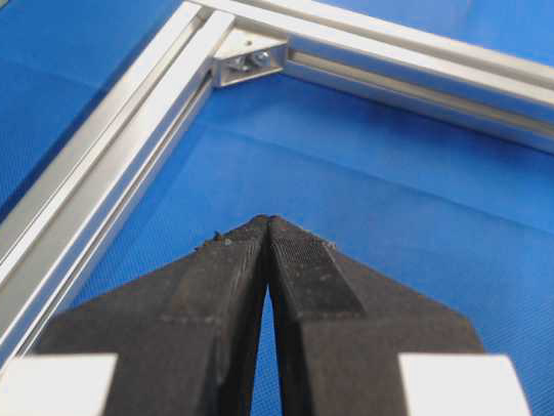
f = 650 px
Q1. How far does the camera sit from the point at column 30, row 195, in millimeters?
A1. Approximately 246 mm.

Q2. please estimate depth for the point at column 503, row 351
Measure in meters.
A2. 0.247 m from the camera.

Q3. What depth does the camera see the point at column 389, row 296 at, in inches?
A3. It's 3.4 in away.

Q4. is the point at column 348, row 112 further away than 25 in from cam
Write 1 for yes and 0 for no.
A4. 0

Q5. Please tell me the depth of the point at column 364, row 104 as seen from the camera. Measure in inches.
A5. About 12.8 in from the camera.

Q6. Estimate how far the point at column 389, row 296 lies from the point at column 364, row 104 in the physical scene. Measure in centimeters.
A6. Close to 25.0 cm.

